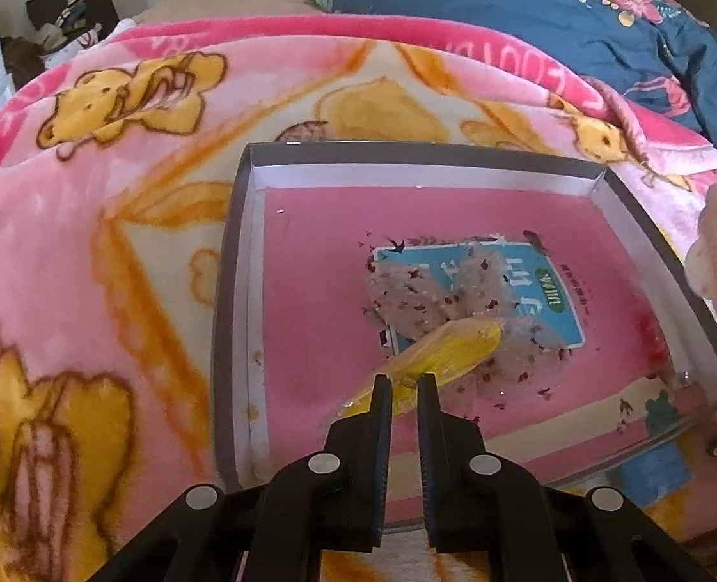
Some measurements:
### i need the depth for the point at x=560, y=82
0.390 meters.

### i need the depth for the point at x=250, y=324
0.201 meters.

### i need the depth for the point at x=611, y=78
0.419 meters.

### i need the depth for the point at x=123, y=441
0.158 meters.

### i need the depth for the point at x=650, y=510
0.146 meters.

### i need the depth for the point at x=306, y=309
0.213 meters.

